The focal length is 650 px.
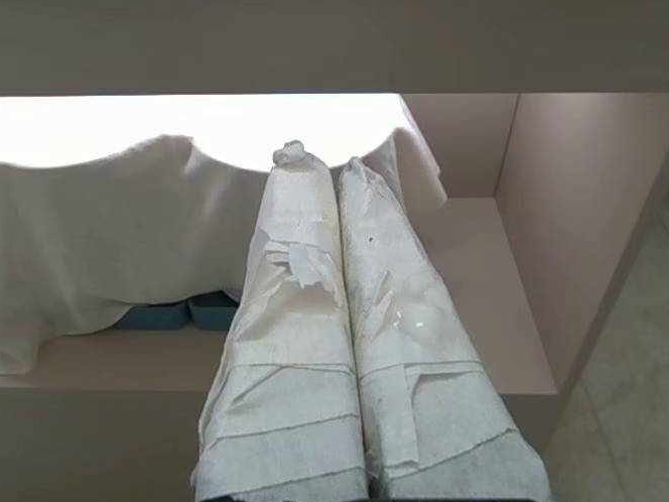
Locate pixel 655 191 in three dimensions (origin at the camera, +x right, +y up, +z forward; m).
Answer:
(0.266, 0.051, 0.570)

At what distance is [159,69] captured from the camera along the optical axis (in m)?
0.463

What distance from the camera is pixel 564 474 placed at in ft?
3.752

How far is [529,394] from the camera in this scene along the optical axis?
0.780 meters

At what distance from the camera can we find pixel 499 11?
1.467 ft

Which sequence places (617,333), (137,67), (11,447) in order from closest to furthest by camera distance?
1. (137,67)
2. (11,447)
3. (617,333)

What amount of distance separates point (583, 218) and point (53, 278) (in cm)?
58.5

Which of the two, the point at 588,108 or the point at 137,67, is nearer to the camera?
the point at 137,67

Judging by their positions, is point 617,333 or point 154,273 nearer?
point 154,273

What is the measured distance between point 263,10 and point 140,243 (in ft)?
1.171

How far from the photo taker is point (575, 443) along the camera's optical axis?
1.187 meters

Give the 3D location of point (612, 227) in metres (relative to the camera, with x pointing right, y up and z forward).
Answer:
(0.258, 0.023, 0.637)

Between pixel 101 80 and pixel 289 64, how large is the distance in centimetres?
14.0

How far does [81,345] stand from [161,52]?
1.525 feet

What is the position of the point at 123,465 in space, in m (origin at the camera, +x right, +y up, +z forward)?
(-0.289, -0.291, 0.881)

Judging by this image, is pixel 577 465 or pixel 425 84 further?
pixel 577 465

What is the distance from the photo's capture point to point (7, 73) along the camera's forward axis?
0.457 m

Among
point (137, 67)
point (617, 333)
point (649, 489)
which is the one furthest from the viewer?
point (617, 333)

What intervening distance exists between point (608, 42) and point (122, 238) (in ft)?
1.655

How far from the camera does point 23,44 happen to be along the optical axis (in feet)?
1.448

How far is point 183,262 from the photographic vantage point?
724 mm

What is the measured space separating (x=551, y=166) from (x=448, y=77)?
35.2 centimetres

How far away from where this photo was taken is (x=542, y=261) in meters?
0.821
